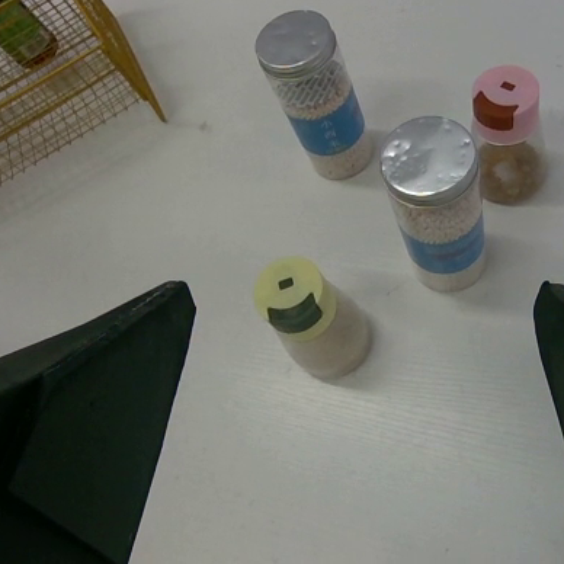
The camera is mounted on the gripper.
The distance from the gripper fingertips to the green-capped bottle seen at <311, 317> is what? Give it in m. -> 0.214 metres
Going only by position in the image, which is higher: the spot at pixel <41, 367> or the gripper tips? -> the gripper tips
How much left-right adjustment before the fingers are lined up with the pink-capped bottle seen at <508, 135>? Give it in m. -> 0.102 metres to the right
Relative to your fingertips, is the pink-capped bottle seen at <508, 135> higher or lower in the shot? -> higher
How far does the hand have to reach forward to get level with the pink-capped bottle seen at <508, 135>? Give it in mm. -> 222 millimetres
